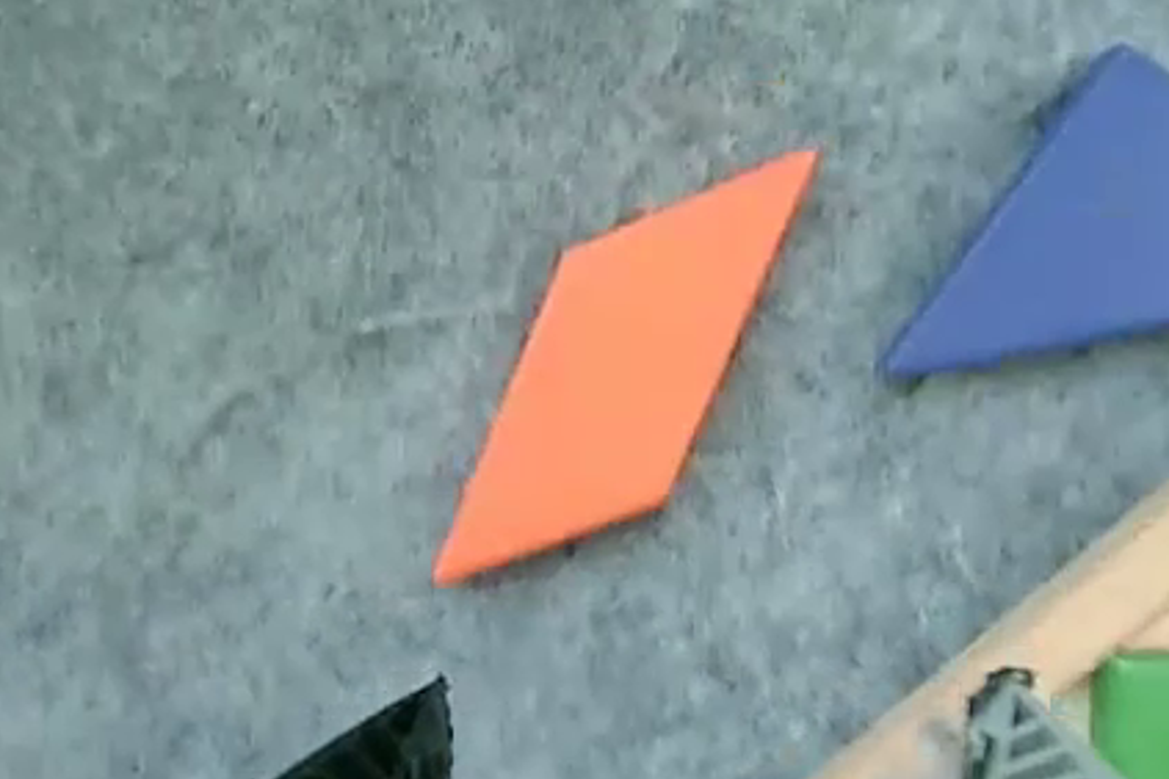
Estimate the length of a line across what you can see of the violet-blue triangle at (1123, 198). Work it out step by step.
Physical size ~ 3.3 cm
Edge pixels: (1097, 60), (1149, 332)
Size in pixels = sqrt((1149 - 1097)**2 + (332 - 60)**2) = 277 px
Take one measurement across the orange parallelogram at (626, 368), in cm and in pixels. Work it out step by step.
Physical size ~ 2.5 cm
Edge pixels: (532, 326), (709, 405)
Size in pixels = sqrt((709 - 532)**2 + (405 - 326)**2) = 194 px
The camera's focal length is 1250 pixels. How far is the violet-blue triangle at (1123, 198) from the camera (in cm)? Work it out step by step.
Distance = focal length * physical size / size in pixels = 1250 * 3.3 / 277 = 14.9 cm
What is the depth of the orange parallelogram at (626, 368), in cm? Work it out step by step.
Distance = focal length * physical size / size in pixels = 1250 * 2.5 / 194 = 16.1 cm
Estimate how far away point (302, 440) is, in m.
0.180
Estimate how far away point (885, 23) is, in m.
0.160
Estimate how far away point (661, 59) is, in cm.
16.5
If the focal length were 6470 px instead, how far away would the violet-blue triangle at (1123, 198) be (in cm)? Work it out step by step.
Distance = focal length * physical size / size in pixels = 6470 * 3.3 / 277 = 77.1 cm
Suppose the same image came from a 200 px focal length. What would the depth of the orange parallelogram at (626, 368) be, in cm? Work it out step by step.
Distance = focal length * physical size / size in pixels = 200 * 2.5 / 194 = 2.6 cm
